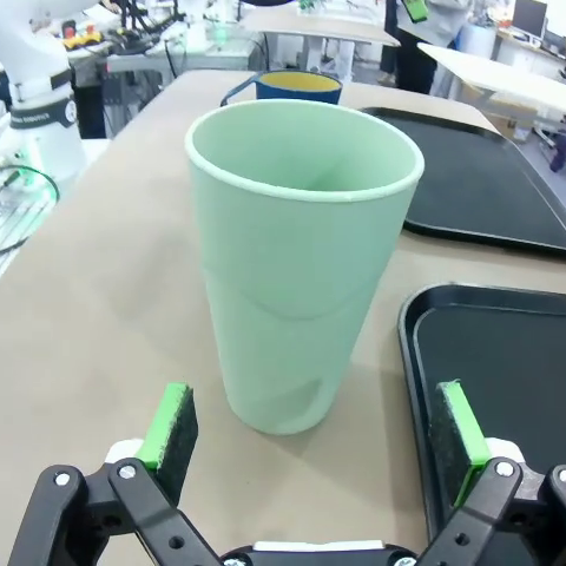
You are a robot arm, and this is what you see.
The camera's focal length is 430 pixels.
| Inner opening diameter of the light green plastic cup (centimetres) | 8.3 cm |
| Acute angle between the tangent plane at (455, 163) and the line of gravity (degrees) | 89 degrees |
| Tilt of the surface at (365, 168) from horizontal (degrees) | 87 degrees |
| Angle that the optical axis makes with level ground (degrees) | 42 degrees |
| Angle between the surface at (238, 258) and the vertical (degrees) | 4 degrees |
